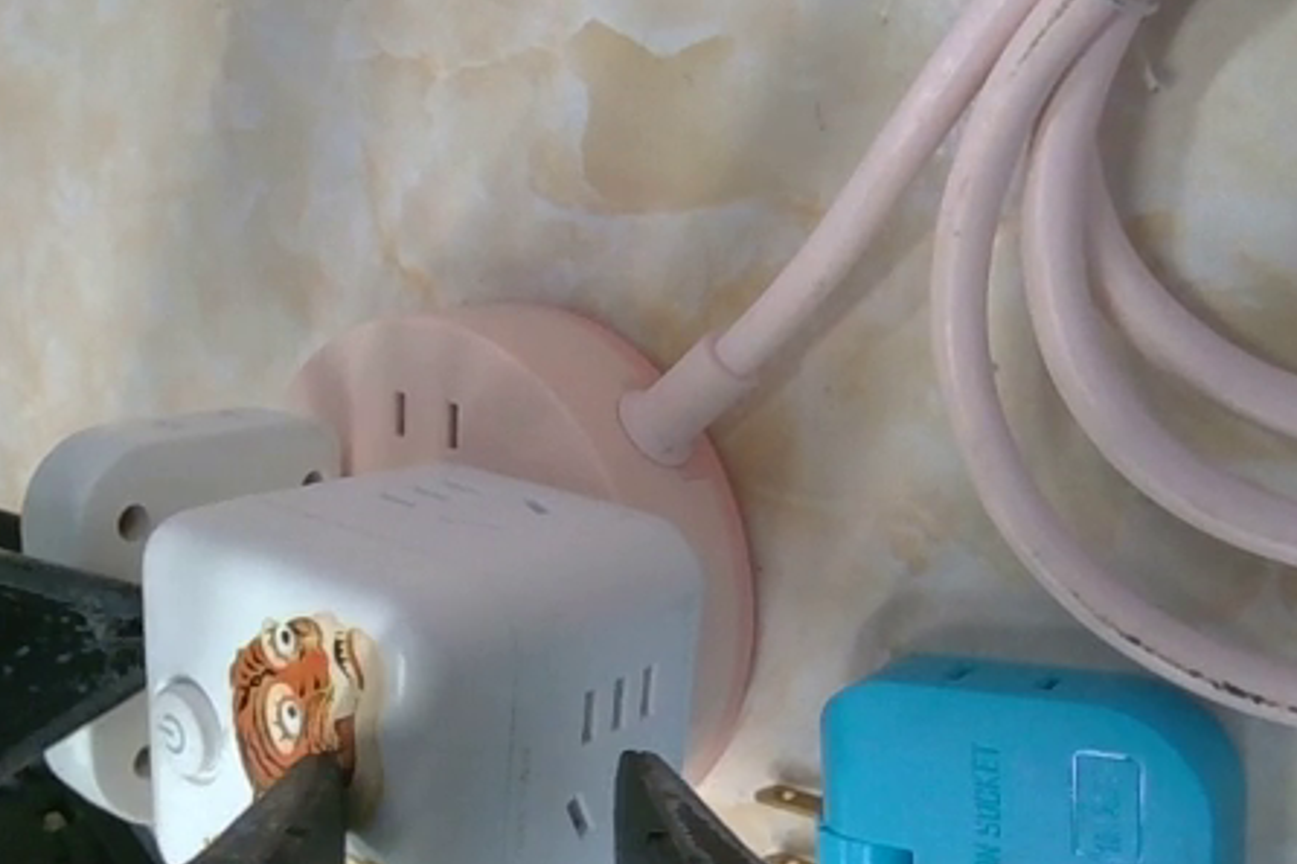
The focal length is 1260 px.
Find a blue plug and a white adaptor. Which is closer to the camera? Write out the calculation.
Blue plug: at (1036, 789), depth ≈ 16.6 cm
White adaptor: at (420, 621), depth ≈ 14.1 cm
Depths: 14.1 < 16.6
Closer to the camera: white adaptor
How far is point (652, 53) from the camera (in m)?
0.199
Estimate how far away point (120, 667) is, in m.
0.189
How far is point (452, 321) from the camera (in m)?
0.204
